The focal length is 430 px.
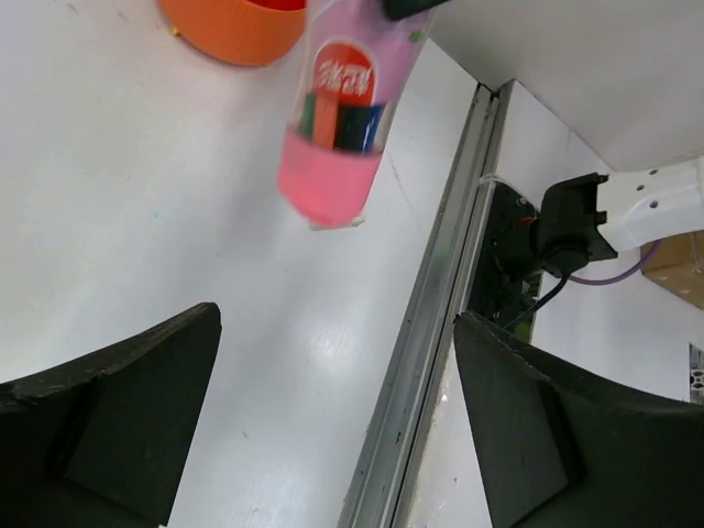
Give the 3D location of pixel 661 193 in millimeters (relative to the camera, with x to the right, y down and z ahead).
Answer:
(270, -65, 372)

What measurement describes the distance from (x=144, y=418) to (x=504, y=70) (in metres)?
0.703

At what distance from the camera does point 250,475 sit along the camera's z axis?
34.4cm

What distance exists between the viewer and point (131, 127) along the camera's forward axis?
360 mm

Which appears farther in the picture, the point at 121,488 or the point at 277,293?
the point at 277,293

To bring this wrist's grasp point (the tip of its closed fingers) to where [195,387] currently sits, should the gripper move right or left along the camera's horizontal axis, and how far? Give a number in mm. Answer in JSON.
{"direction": "left", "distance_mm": 41}

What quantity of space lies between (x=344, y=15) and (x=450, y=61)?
52.1cm

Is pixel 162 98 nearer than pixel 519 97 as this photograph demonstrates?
Yes

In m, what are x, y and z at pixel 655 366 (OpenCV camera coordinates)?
(0.482, 0.157, 0.679)

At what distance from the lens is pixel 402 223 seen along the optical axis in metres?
0.485

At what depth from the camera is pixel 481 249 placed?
0.525 meters

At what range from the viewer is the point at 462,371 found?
137 millimetres

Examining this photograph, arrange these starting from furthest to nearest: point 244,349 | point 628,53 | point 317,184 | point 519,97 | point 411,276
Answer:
point 519,97 > point 628,53 > point 411,276 > point 244,349 > point 317,184

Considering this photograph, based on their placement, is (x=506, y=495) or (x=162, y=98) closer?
(x=506, y=495)

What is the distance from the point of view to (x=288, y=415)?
0.371m

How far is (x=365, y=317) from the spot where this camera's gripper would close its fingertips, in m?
0.286

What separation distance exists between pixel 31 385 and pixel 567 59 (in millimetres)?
712

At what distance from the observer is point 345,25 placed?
0.142m

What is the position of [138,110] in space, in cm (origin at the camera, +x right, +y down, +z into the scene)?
(-18.3, -13.5, 36.7)

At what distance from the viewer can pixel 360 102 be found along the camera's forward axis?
6.38 inches

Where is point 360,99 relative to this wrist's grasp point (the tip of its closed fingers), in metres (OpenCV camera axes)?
(0.009, -0.080, 0.012)

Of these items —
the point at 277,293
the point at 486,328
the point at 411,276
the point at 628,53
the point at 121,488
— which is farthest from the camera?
the point at 628,53

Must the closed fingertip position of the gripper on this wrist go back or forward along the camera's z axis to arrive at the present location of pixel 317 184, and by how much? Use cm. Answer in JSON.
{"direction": "forward", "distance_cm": 3.5}

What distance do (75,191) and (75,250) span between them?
0.046 metres

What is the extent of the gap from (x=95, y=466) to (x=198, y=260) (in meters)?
0.298

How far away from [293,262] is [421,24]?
284 millimetres

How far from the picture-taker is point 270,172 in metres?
0.416
